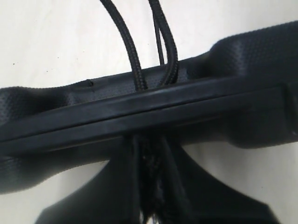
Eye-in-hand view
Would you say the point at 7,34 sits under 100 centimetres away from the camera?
yes
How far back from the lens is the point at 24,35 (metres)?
Depth: 0.423 metres.
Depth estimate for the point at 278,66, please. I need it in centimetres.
The depth is 10.1 centimetres.
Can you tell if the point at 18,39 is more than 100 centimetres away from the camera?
no
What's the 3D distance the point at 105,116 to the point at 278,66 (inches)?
3.1 inches or so.
